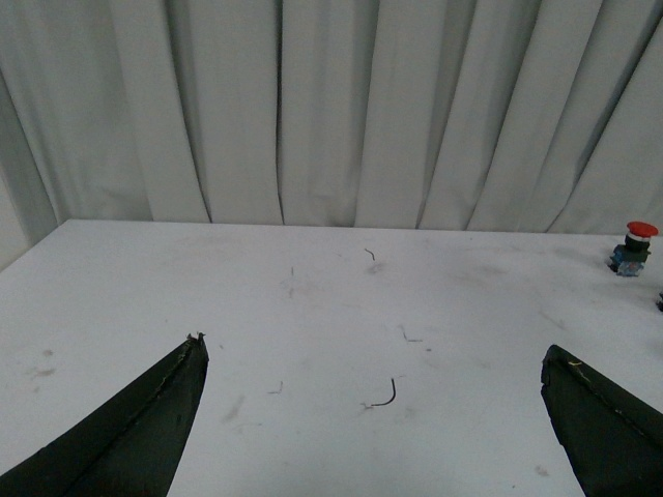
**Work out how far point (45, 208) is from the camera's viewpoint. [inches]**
25.8

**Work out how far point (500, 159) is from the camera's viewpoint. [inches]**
24.2

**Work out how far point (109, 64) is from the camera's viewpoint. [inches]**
21.8

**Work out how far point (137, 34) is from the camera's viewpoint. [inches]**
20.3

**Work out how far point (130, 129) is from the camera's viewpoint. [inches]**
23.9

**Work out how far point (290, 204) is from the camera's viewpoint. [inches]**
26.7

